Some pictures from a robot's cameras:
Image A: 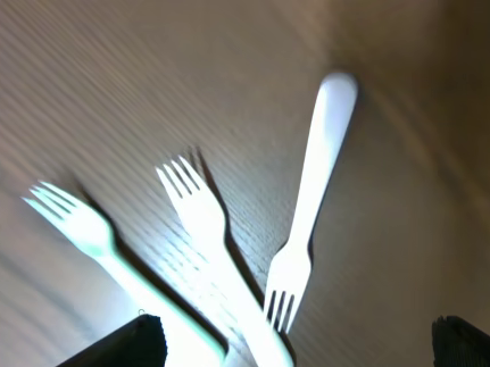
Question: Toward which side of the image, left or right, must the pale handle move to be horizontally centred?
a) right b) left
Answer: b) left

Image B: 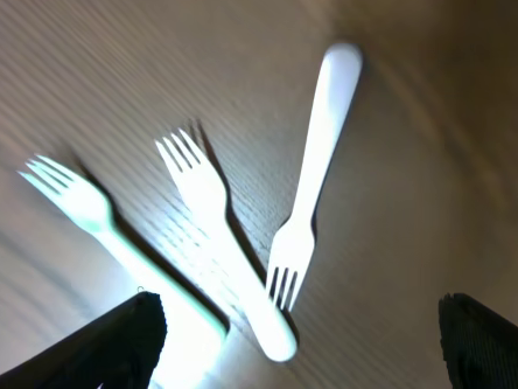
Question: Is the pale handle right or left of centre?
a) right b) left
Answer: a) right

